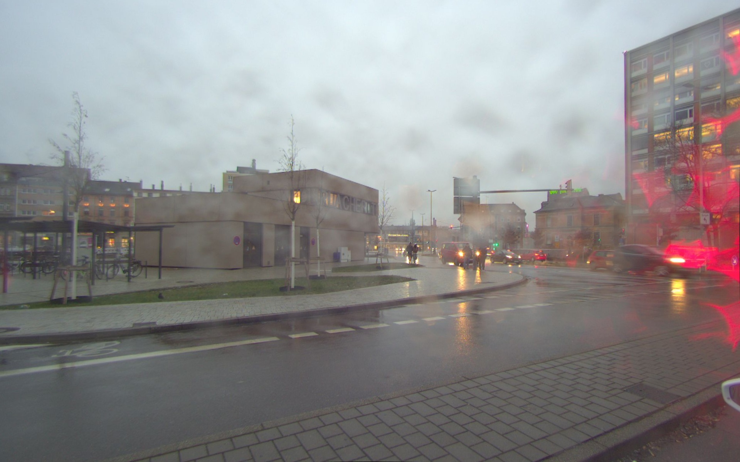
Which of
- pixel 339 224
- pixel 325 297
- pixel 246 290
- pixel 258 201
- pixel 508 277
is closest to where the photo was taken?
pixel 325 297

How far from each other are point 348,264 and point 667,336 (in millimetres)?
21551

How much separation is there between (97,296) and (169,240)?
553 inches

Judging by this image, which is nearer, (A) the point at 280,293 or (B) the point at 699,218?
(A) the point at 280,293

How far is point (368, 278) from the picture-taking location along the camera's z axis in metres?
16.8

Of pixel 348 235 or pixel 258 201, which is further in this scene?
pixel 348 235

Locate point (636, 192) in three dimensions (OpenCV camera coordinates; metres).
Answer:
(49.64, -7.45, 71.53)

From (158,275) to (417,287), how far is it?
13423 mm

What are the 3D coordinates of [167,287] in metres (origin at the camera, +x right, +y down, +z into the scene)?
(-8.31, 2.07, 15.40)

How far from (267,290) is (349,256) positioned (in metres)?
24.5

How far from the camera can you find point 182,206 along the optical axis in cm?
2461

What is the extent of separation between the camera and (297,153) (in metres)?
13.7

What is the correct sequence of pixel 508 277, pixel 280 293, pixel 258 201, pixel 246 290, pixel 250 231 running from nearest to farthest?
1. pixel 280 293
2. pixel 246 290
3. pixel 508 277
4. pixel 250 231
5. pixel 258 201

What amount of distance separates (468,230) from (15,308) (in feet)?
74.8

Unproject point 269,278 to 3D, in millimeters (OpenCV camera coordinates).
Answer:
(-4990, 2094, 18279)

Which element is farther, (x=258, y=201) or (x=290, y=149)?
(x=258, y=201)

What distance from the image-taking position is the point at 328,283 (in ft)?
50.8

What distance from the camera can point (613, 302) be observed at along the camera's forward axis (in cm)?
927

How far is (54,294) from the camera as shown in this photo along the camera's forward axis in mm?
12505

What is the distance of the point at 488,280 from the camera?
14617 millimetres

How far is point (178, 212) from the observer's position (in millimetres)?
24670

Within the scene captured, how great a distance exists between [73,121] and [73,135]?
0.47 metres

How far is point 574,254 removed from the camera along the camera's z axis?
5362 centimetres
